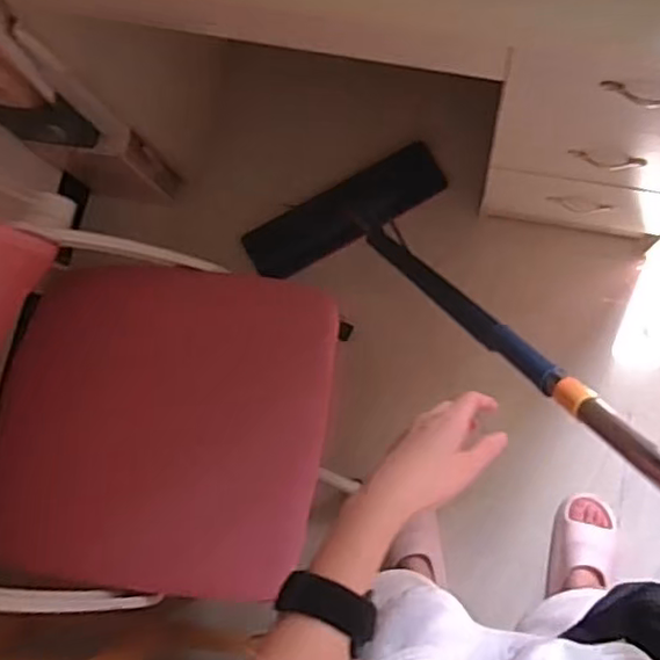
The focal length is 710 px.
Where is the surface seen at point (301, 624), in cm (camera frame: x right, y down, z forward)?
(-1.0, 16.0, 41.1)

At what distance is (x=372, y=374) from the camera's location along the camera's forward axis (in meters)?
1.55

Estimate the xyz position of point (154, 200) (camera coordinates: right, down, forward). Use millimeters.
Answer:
(-338, -274, 1519)

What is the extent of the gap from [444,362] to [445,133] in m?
0.47

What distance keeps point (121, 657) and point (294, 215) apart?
82.1 cm

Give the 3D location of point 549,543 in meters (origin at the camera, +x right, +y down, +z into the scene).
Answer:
(0.419, 0.393, 1.297)

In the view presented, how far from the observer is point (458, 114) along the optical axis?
1.36 metres

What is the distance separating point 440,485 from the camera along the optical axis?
0.47 metres

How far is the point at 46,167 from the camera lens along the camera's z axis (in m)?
1.41

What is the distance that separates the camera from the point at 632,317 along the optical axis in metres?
1.32

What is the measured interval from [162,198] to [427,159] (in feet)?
1.80

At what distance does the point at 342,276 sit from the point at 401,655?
1118 millimetres

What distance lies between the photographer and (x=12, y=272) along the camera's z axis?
970 mm

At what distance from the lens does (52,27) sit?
38.78 inches

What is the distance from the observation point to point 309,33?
0.96 m

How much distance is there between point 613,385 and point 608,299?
0.17 metres

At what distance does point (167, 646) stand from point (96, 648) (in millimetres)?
98

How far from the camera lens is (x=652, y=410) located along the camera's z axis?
1.31 metres
